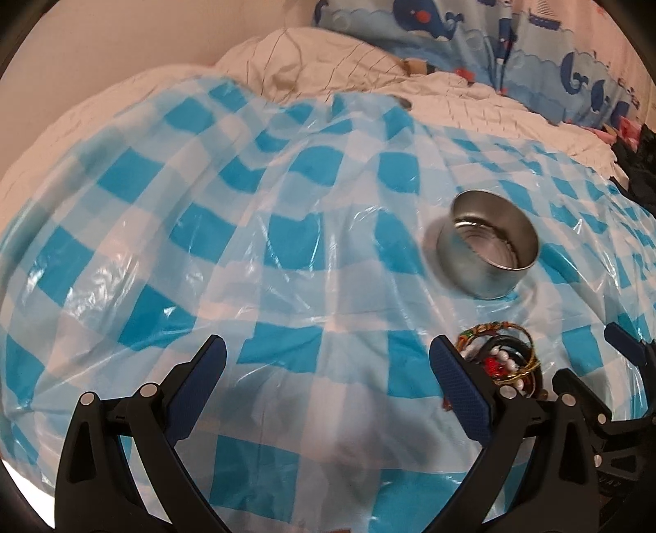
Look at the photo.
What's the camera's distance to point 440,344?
10.0 centimetres
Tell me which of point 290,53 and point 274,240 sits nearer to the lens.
point 274,240
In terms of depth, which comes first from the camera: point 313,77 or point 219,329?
point 219,329
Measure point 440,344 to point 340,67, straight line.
84.5 centimetres
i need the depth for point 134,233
16.4 centimetres
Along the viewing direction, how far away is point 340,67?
62.0 centimetres
